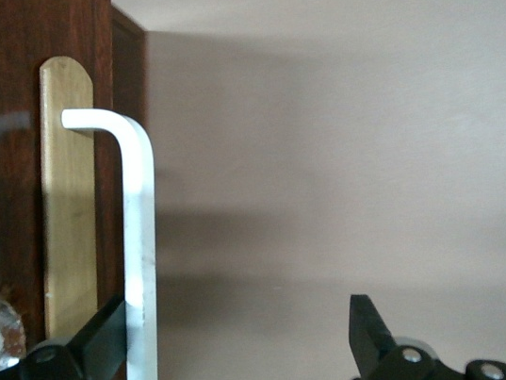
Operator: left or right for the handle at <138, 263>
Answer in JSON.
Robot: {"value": "left"}
